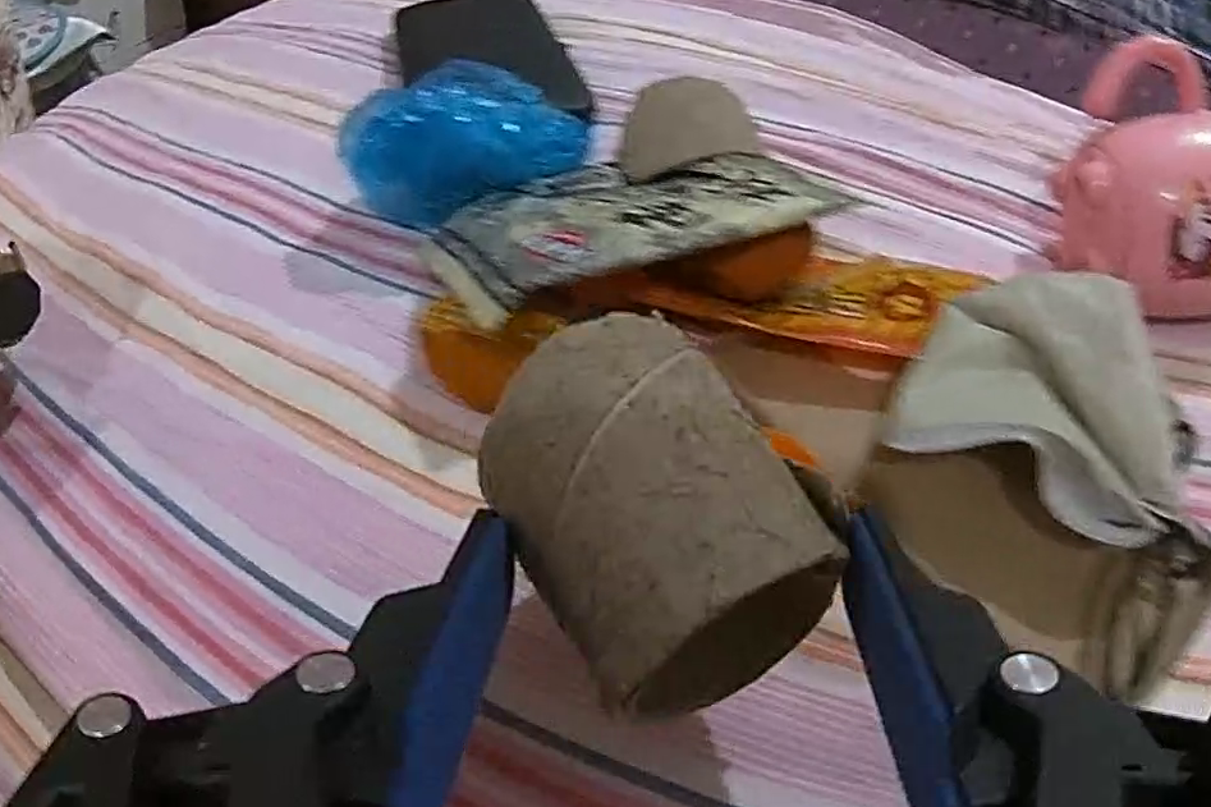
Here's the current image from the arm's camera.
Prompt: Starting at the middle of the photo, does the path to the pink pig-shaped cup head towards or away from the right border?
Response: towards

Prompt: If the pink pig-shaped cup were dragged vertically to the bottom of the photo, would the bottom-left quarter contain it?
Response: no

